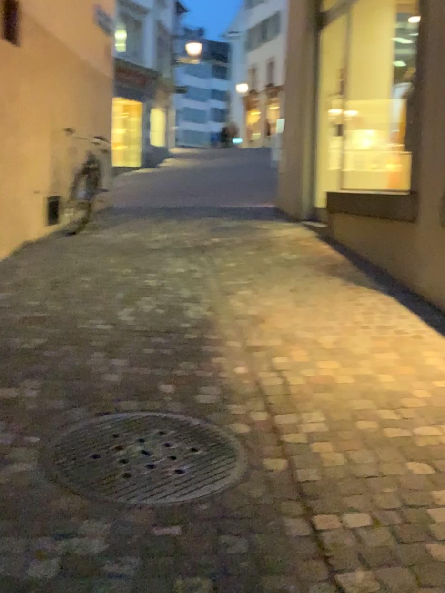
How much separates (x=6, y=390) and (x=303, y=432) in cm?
122

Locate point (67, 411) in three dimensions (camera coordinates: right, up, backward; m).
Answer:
(-0.60, -0.45, -3.04)

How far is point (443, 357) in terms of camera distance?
3.77m

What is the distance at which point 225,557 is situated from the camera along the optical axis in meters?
2.15

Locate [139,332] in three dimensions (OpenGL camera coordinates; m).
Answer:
(-0.44, -0.19, -4.11)

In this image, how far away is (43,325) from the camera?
13.4 ft

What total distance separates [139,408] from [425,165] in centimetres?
239

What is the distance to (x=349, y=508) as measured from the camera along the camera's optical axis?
96.0 inches

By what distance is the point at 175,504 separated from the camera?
2.42 metres

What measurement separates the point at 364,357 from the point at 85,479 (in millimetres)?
1712

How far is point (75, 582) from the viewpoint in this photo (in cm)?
199

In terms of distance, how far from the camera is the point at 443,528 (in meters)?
2.31

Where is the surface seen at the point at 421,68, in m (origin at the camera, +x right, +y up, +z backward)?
(1.19, 1.36, -4.44)

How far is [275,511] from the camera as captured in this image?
2.41 m

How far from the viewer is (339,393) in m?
3.36
